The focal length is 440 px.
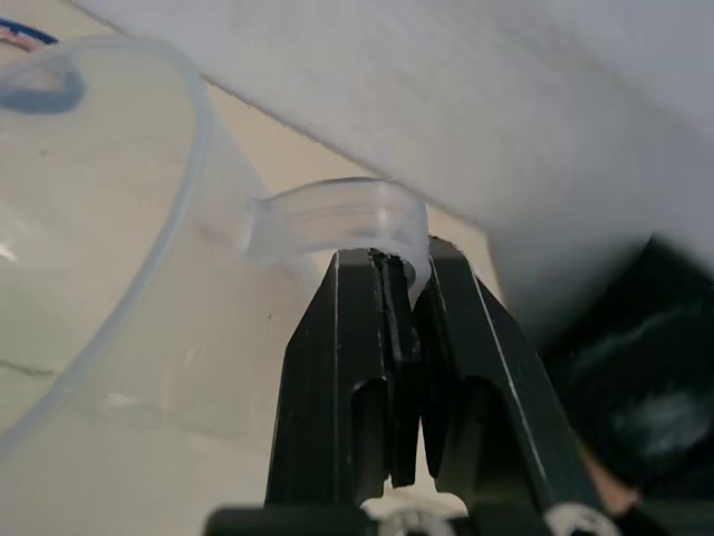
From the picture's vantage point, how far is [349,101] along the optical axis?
567mm

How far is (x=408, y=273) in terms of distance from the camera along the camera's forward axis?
2.86 inches

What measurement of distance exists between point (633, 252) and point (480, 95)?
1.503 feet

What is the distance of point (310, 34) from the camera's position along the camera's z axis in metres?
0.52

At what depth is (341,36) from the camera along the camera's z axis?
517 mm

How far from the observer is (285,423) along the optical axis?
0.06m

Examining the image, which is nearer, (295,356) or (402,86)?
(295,356)

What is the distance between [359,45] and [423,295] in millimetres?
526

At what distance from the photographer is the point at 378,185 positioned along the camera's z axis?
0.08 m

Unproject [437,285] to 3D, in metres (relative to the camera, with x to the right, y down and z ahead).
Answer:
(0.013, 0.003, 0.069)

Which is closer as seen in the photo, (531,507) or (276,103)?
(531,507)

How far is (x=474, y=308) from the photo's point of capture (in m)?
0.07

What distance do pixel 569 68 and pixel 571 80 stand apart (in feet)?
0.05

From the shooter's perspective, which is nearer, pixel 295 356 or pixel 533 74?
pixel 295 356

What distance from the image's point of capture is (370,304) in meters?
0.07

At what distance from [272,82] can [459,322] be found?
561mm

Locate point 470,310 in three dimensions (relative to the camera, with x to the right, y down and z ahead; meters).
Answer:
(0.017, 0.007, 0.065)

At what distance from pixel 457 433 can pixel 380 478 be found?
0.01 meters

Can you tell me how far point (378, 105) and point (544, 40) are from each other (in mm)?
211

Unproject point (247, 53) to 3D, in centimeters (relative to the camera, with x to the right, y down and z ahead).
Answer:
(-13.3, -26.0, 53.4)

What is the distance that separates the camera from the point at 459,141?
59.7cm
